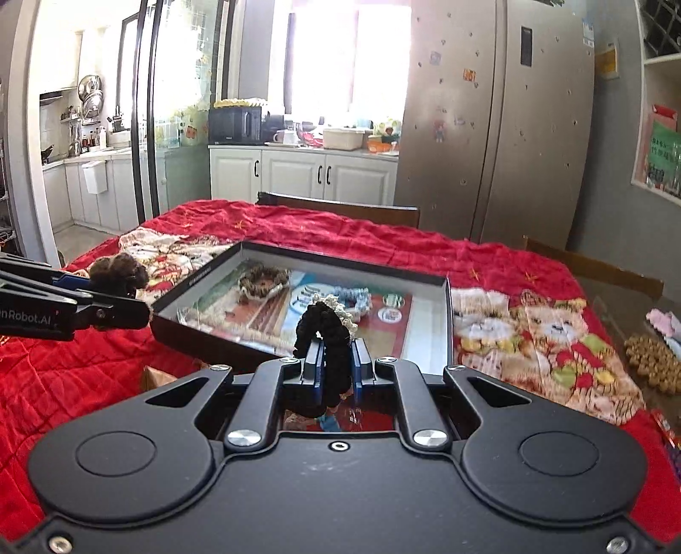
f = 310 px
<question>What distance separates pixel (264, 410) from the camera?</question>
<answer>65 millimetres.</answer>
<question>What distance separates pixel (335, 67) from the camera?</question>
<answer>2008 millimetres.</answer>
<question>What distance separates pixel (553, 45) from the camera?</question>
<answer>909 millimetres.</answer>
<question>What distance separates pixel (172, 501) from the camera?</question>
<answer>34 millimetres.</answer>
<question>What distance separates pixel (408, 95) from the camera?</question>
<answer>1245 millimetres.</answer>
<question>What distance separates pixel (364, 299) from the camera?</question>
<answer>382 millimetres.</answer>
